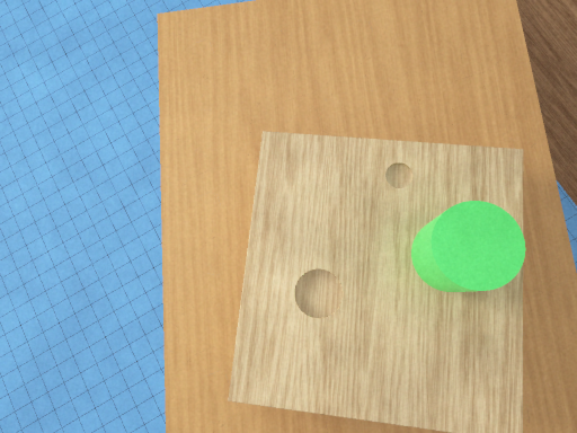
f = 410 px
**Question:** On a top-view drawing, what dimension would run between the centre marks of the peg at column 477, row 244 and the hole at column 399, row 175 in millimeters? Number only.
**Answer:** 70

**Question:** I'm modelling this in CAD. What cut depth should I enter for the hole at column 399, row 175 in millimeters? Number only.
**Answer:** 5

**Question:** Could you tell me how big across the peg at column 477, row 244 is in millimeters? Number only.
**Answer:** 55

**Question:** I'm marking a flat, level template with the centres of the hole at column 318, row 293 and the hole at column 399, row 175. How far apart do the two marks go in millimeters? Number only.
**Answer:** 110

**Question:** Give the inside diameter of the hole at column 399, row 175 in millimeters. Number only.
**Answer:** 21

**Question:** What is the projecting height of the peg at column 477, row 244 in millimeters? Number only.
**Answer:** 59

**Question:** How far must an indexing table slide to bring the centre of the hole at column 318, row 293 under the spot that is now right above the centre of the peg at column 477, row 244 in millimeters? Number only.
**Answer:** 101

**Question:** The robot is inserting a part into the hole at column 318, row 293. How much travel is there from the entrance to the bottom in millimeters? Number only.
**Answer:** 8

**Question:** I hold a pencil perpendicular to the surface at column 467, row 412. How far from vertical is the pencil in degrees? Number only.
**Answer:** 0

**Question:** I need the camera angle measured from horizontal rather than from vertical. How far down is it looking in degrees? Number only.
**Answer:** 78

